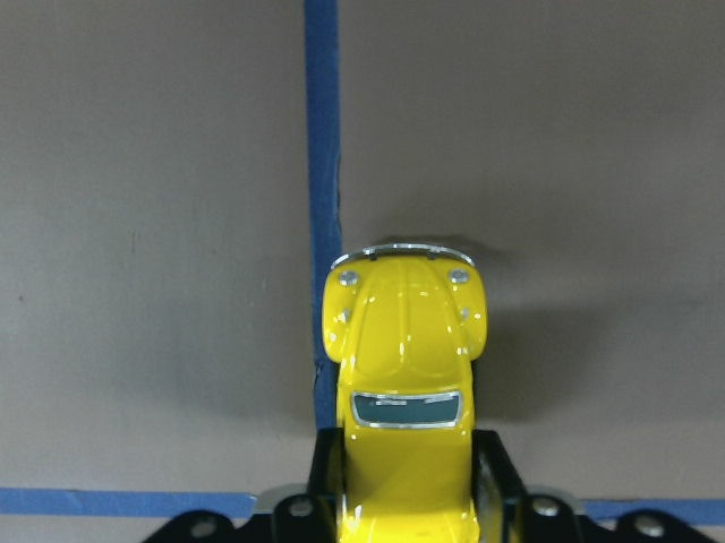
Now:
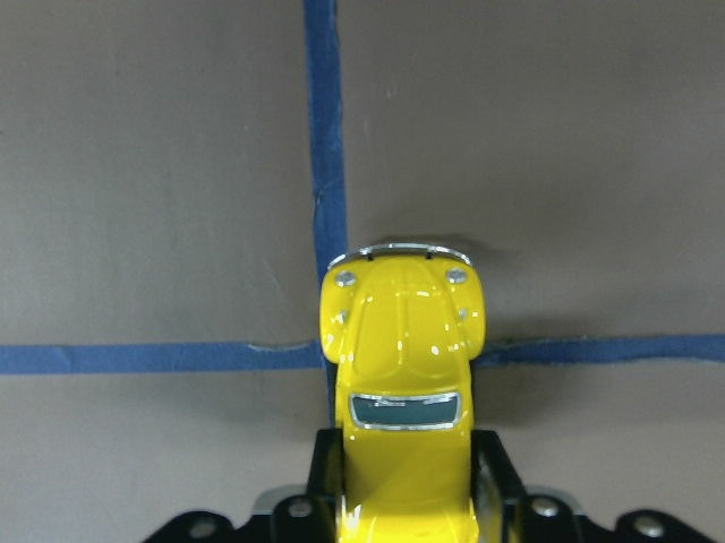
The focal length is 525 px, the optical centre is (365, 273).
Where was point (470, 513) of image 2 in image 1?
on the gripper
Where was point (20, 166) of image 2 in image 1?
[39, 329]
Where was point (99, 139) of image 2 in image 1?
[114, 307]
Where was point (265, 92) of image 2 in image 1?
[271, 271]
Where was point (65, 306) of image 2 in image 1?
[77, 454]
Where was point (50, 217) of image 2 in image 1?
[66, 375]
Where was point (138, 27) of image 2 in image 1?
[154, 210]
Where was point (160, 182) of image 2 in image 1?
[170, 347]
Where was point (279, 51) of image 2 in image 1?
[285, 236]
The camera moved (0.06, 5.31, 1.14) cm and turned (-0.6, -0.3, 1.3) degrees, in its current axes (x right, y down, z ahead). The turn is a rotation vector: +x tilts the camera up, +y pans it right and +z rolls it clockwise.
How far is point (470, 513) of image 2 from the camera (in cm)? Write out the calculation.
Same point in image 1: it moves with the camera, so can't triangulate
Estimated depth ≈ 11.1 cm
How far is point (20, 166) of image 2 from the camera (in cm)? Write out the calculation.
Same point in image 1: (39, 329)
Lens distortion: small
Corrected for the turn = (39, 329) rotated by (0.6, 0.3, -1.3) degrees = (44, 331)
Shift in y = 331 - 166 = 165 px
Pixels from centre = 331 - 273 = 58 px
Depth = (focal length × move down - pixels from centre × move ahead) / shift = (525 × 5.31 - 58 × 1.14) / 165 = (2787.75 - 66.12) / 165 = 2721.63 / 165 = 16.5 cm
